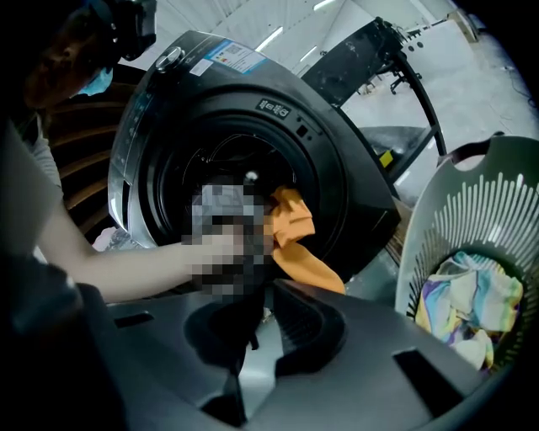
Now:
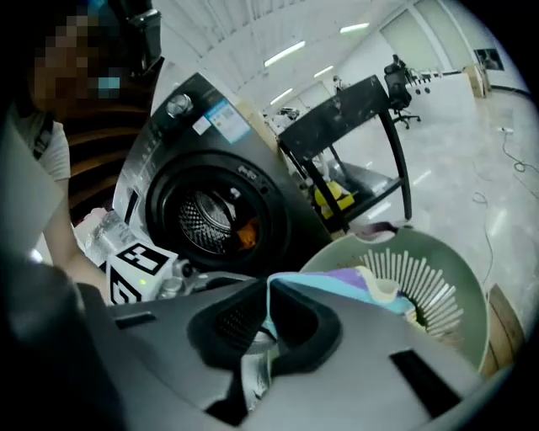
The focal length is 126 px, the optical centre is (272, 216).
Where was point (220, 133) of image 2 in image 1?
[227, 67]
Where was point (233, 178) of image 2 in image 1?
[254, 121]
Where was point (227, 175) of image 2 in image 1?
[244, 119]
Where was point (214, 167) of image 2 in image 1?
[224, 111]
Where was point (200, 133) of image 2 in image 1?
[199, 74]
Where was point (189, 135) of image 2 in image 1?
[186, 81]
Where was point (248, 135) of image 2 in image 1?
[265, 64]
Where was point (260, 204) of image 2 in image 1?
[300, 153]
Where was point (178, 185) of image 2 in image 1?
[176, 153]
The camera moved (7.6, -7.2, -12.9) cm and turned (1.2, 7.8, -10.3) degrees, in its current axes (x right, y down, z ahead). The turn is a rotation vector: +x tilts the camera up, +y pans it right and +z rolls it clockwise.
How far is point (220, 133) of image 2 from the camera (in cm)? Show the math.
In image 1: (227, 67)
Lens distortion: too large to triangulate
Estimated depth ≈ 26.3 cm
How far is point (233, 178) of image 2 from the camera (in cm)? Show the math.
In image 1: (254, 121)
Lens distortion: too large to triangulate
Estimated depth ≈ 32.5 cm
